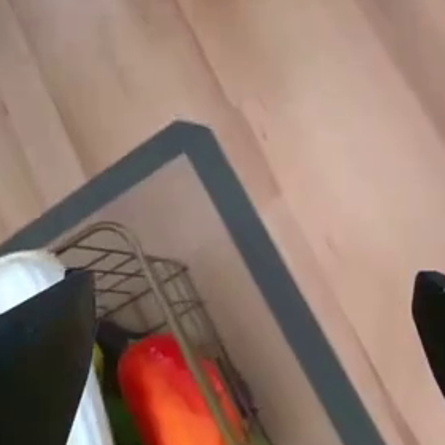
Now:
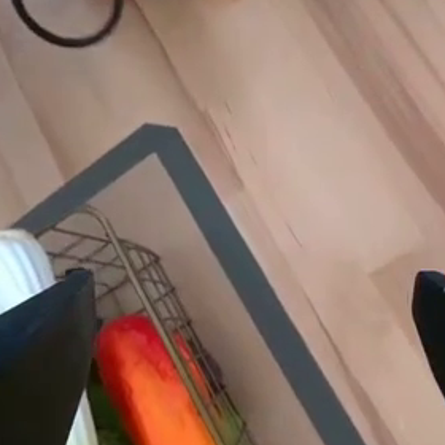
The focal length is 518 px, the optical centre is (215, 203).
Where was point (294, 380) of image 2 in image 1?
[330, 405]
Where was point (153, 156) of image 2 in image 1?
[182, 156]
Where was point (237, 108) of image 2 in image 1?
[276, 107]
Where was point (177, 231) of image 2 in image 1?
[206, 238]
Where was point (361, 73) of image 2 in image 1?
[417, 73]
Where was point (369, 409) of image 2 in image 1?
[411, 441]
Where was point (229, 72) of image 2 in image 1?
[268, 66]
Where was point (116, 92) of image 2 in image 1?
[144, 85]
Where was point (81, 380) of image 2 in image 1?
on the gripper
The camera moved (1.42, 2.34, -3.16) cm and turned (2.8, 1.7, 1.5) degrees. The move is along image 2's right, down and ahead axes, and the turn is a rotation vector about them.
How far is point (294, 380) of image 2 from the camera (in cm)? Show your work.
Match in image 1: (330, 405)
Lens distortion: small
Without the rotation = (330, 405) rotated by (-2.8, -1.7, -1.5) degrees = (322, 430)
Parallax in y = 430 - 380 = 50 px
Pixels from centre = 430 - 203 = 227 px
Depth = (focal length * move down - pixels from centre * move ahead) / parallax = (518 * 2.34 - 227 * (-3.16)) / 50 = (1212.12 - (-717.32)) / 50 = 1929.44 / 50 = 38.6 cm
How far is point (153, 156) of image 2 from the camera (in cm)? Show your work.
Match in image 1: (182, 156)
Lens distortion: small
Without the rotation = (182, 156) rotated by (-2.8, -1.7, -1.5) degrees = (166, 182)
Parallax in y = 182 - 156 = 26 px
Pixels from centre = 182 - 203 = -21 px
Depth = (focal length * move down - pixels from centre * move ahead) / parallax = (518 * 2.34 - (-21) * (-3.16)) / 26 = (1212.12 - 66.36) / 26 = 1145.76 / 26 = 44.1 cm
